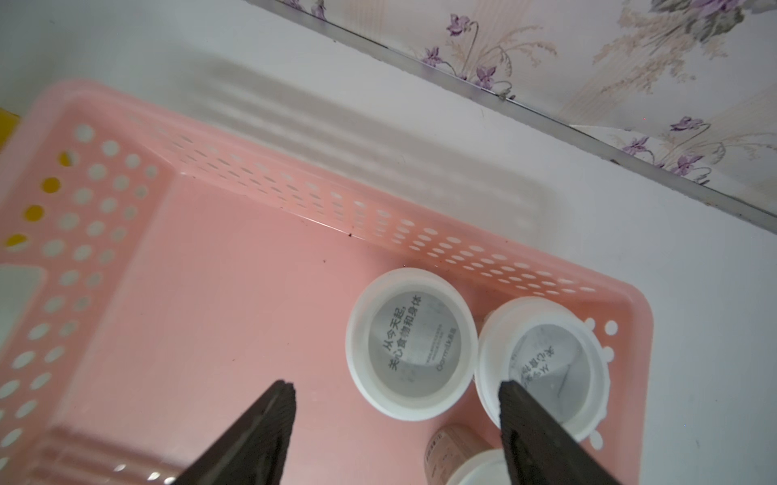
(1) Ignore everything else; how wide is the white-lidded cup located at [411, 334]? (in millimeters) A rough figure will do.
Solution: 68
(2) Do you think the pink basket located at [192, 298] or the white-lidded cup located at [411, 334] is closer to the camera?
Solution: white-lidded cup
